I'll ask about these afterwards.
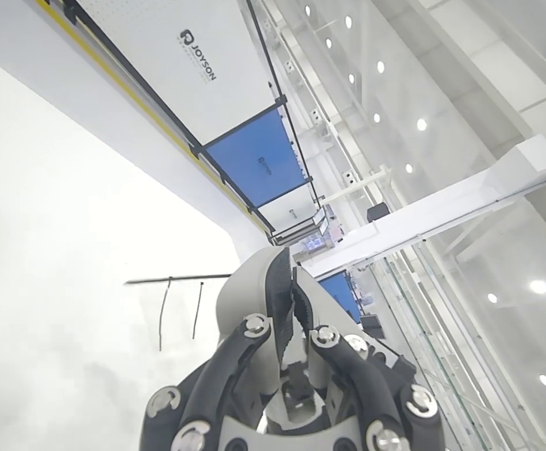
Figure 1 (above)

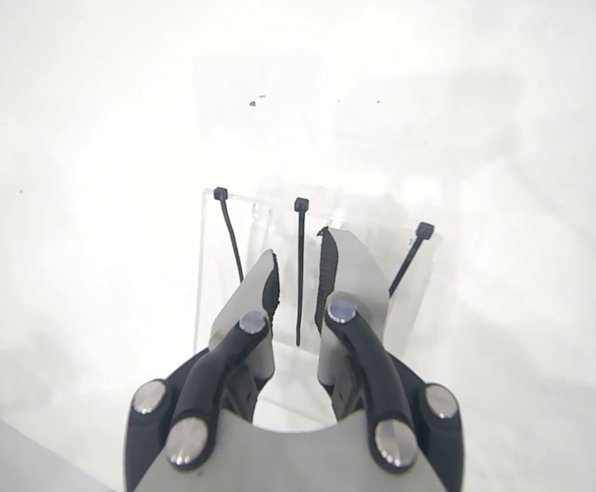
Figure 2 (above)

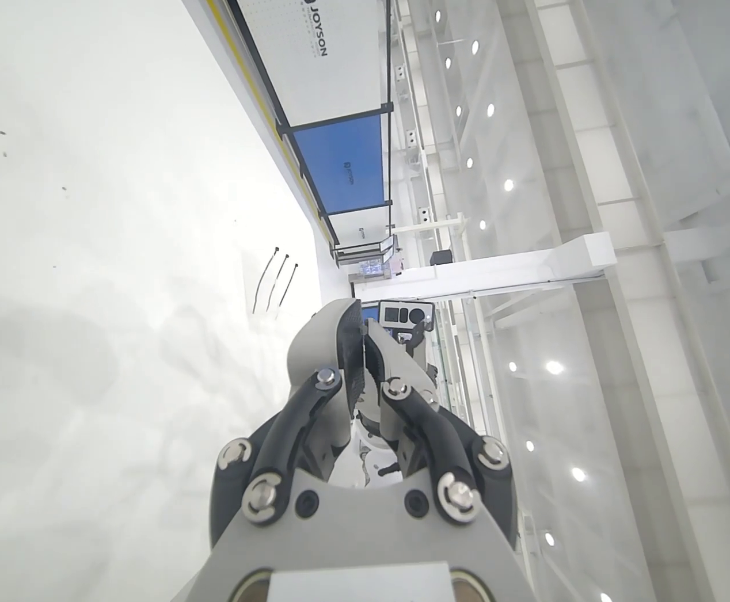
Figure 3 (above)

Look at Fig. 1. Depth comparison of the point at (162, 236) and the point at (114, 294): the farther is the point at (162, 236).
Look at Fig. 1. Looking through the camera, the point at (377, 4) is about 13 ft away.
